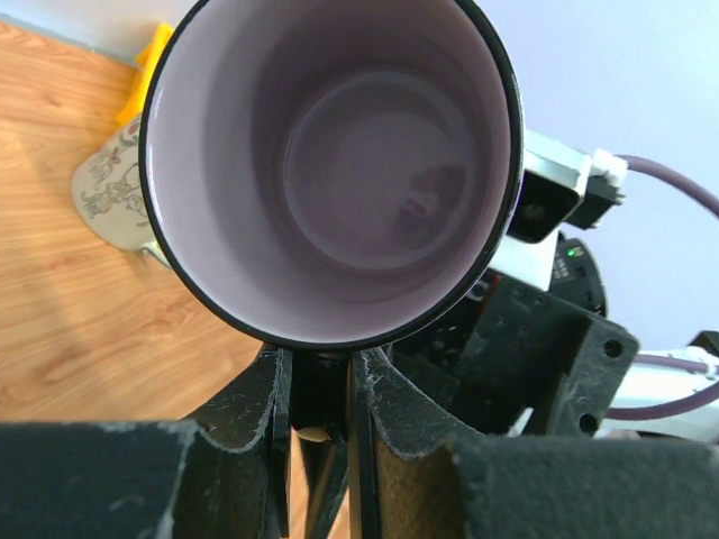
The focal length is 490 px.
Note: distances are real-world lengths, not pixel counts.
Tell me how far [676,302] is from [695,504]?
854 millimetres

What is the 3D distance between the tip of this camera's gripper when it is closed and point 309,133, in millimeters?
64

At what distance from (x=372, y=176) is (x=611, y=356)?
127 millimetres

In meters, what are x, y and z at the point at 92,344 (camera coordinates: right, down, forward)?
(-0.214, 0.060, 0.373)

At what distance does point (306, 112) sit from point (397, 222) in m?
0.046

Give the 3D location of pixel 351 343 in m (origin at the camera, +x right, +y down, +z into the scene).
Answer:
(-0.002, 0.017, 0.109)

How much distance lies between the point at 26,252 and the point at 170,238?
0.324 metres

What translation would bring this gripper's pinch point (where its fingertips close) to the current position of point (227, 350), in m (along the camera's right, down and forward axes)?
(-0.134, 0.070, 0.373)

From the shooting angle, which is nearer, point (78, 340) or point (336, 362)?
point (336, 362)

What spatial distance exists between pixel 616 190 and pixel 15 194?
16.62 inches

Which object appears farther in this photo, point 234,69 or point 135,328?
point 135,328

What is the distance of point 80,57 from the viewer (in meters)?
0.544

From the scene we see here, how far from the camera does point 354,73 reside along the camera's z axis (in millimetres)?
150

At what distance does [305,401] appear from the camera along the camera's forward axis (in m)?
0.132

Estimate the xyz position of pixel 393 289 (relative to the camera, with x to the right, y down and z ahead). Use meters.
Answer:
(0.009, 0.006, 0.140)

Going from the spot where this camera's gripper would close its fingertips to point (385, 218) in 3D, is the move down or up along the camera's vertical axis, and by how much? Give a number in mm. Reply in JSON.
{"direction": "up", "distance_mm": 35}

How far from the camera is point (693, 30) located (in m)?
0.702

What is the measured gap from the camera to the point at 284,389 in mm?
94

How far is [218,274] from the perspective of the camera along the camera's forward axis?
12.2cm

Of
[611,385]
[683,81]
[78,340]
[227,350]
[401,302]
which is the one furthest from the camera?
[683,81]

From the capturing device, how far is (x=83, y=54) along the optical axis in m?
0.553

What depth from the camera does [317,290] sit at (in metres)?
0.142

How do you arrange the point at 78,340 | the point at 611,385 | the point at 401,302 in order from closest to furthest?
the point at 401,302 → the point at 611,385 → the point at 78,340

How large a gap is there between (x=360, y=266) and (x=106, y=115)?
0.506 m

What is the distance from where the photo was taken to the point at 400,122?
15.3 cm

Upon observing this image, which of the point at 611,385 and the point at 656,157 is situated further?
the point at 656,157

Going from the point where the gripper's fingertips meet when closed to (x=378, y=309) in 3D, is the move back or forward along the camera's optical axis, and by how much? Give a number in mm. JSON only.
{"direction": "back", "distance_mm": 22}
